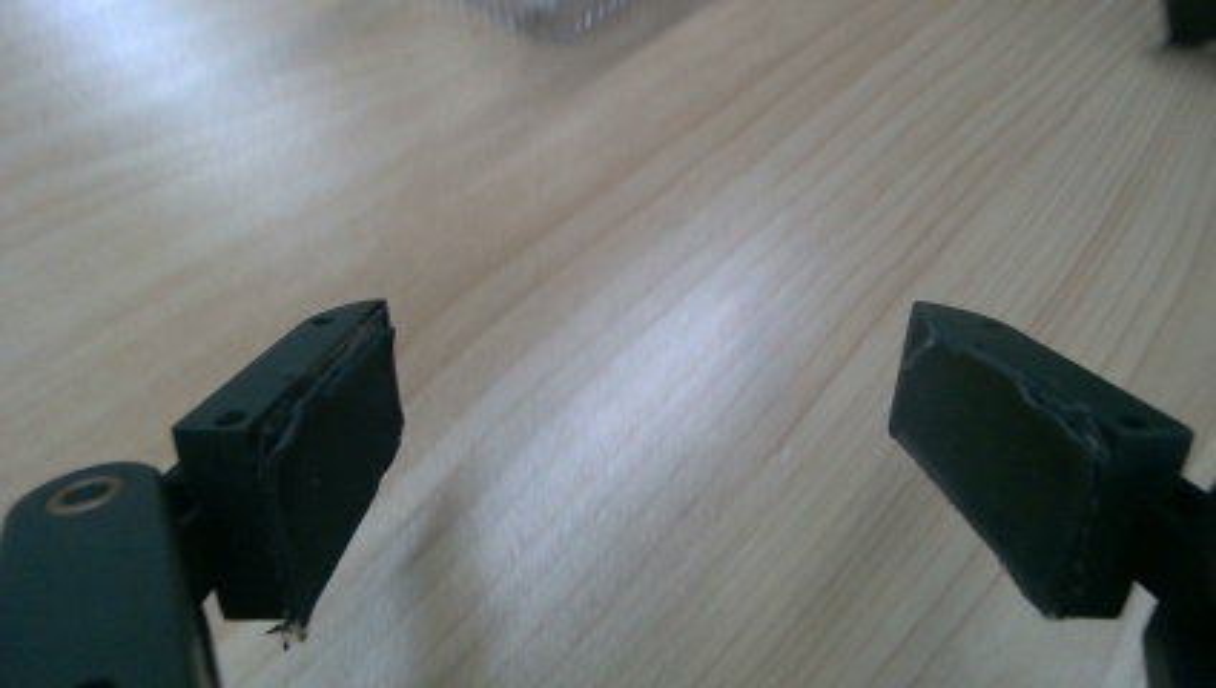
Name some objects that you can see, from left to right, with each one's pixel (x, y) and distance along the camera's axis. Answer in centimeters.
black object: [107, 571]; 6.2 cm
black object: [1074, 480]; 7.7 cm

